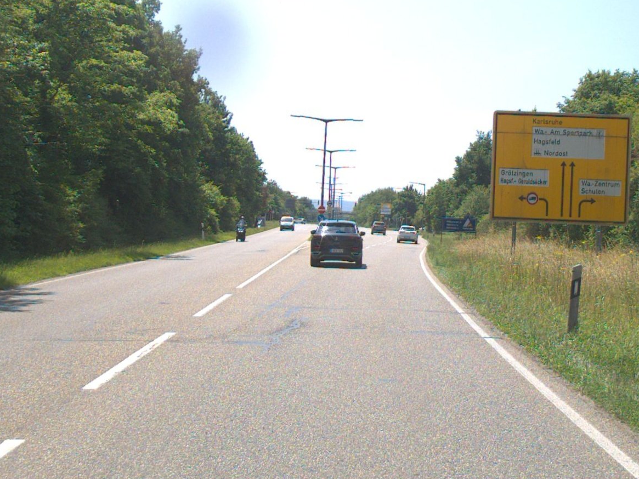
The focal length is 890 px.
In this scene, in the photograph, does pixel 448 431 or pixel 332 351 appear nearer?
pixel 448 431

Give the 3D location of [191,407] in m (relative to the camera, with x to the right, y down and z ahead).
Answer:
(-1.05, 1.32, 7.41)

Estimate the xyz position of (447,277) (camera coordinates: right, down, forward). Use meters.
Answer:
(3.63, 1.02, 24.91)

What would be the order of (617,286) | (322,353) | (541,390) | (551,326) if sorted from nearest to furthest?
1. (541,390)
2. (322,353)
3. (551,326)
4. (617,286)

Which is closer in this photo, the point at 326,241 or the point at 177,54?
the point at 326,241

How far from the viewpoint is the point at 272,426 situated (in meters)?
6.74

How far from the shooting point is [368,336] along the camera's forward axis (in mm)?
11974

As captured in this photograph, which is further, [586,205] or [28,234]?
[28,234]

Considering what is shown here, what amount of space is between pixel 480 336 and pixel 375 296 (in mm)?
6334

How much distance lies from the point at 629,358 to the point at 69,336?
689cm

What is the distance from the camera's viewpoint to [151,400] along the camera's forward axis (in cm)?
759

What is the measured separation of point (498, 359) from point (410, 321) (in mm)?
3913

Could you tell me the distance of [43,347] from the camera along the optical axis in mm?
10616

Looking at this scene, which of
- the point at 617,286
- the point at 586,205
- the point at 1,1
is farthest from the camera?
the point at 586,205

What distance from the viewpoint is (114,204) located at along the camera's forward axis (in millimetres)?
48978

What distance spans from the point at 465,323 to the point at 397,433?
24.9ft

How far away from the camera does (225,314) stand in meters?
14.5

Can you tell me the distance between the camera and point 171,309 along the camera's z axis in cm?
1500

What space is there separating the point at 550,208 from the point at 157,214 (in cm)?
3544

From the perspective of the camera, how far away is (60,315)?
46.1 ft

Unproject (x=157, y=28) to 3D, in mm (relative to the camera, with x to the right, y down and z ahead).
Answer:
(-11172, -13896, 61610)

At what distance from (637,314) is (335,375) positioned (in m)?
7.63

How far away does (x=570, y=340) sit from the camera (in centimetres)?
1068
